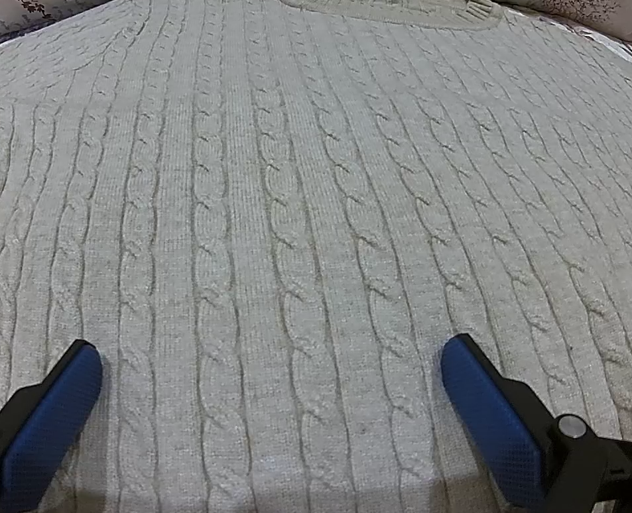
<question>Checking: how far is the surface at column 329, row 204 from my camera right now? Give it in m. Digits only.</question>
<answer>0.16</answer>
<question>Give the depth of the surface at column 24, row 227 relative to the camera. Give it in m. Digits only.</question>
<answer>0.14</answer>
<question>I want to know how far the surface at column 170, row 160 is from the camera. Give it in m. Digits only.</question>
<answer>0.17</answer>
